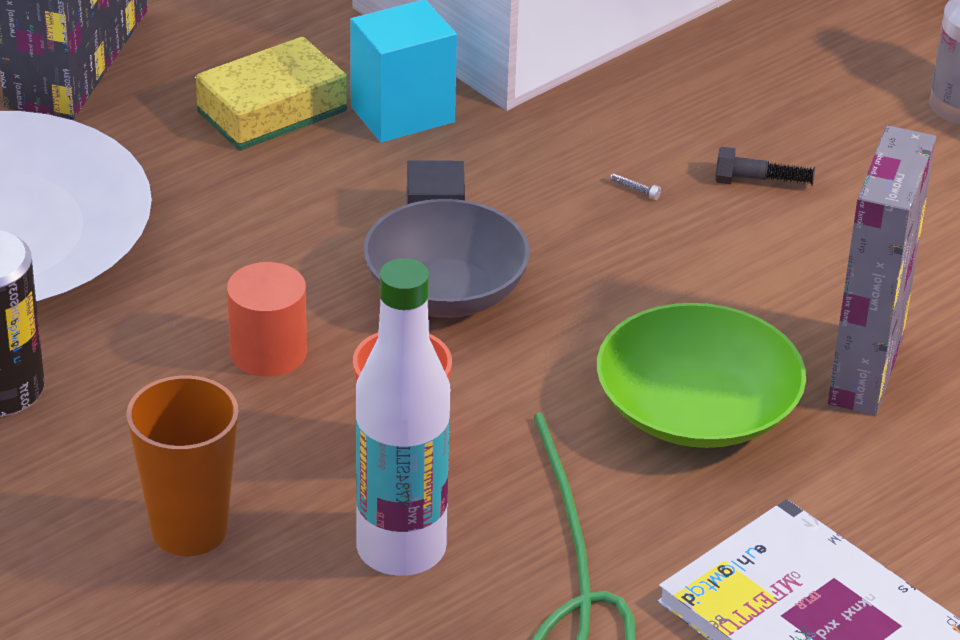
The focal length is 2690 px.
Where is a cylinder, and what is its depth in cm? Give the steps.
Location: (267, 318)
Edge pixels: (265, 262), (268, 375)
Size in the image = √((268 - 265)² + (375 - 262)²) = 113 px
Physical size ≈ 8.1 cm
Depth = focal length · physical size / size in the image = 2690 · 8.1 / 113 = 192.8 cm
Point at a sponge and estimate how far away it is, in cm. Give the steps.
Location: (271, 93)
Edge pixels: (204, 117), (339, 69)
Size in the image = √((339 - 204)² + (117 - 69)²) = 143 px
Physical size ≈ 11.5 cm
Depth = focal length · physical size / size in the image = 2690 · 11.5 / 143 = 216.3 cm
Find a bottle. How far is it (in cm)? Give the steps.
Location: (402, 432)
Edge pixels: (356, 417), (449, 417)
Size in the image = 449 - 356 = 93 px
Physical size ≈ 5.9 cm
Depth = focal length · physical size / size in the image = 2690 · 5.9 / 93 = 170.7 cm
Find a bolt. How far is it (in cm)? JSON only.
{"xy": [637, 186], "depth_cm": 210.1}
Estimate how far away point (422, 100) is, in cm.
214.2
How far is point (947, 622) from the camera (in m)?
1.733
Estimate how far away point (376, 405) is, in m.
1.688
